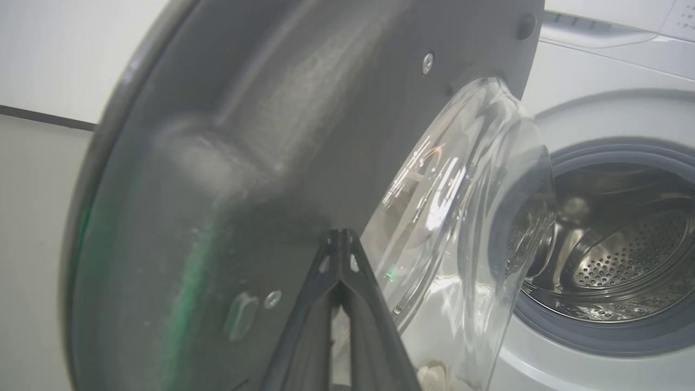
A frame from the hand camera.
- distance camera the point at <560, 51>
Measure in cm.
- I'd estimate 35.8 centimeters.
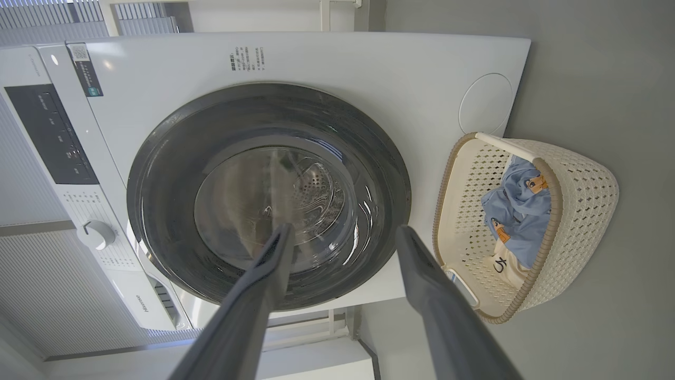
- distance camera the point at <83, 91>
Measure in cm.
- I'd estimate 32.5 centimeters.
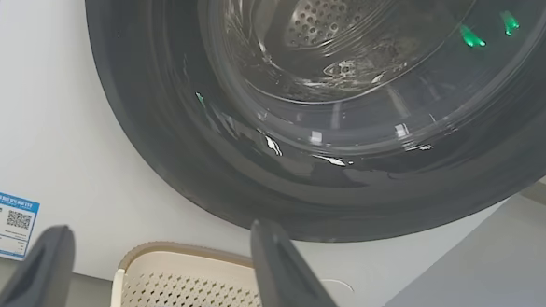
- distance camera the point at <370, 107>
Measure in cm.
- I'd estimate 51.4 centimeters.
